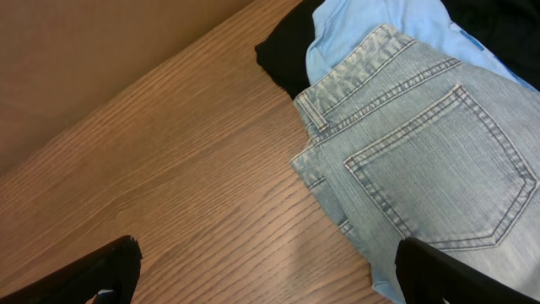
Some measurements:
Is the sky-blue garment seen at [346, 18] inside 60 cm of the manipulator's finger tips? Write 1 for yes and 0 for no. 1
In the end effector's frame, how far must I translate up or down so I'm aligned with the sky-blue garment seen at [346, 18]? up by 8.0 cm
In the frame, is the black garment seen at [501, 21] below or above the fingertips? above
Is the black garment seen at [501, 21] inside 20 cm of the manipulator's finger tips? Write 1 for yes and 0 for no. 0
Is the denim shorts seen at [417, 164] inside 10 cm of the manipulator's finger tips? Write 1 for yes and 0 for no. 0
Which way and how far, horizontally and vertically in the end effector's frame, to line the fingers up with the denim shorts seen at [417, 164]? right by 13.9 cm, then down by 4.6 cm
